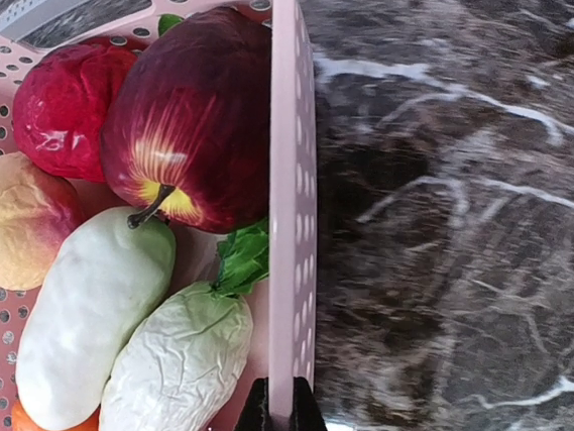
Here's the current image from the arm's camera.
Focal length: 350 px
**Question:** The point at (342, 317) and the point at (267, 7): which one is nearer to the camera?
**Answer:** The point at (267, 7).

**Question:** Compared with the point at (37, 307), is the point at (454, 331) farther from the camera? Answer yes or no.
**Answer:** Yes.

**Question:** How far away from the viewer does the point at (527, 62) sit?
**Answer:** 14.8 cm.

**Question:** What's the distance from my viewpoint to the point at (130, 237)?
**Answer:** 13.1 cm.

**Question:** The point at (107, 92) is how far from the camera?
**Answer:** 11.9 cm.

